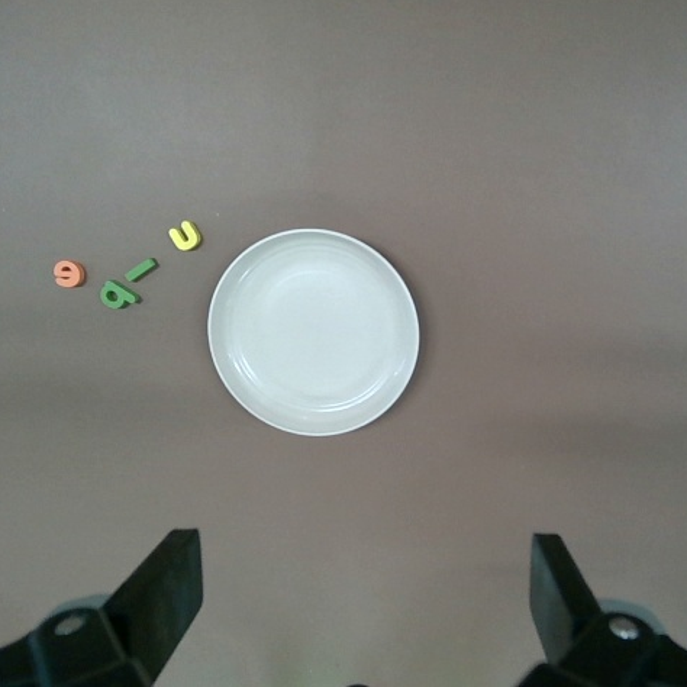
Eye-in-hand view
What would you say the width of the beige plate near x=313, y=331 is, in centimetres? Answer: Around 20.0 cm
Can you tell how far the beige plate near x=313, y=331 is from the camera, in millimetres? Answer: Around 545 mm
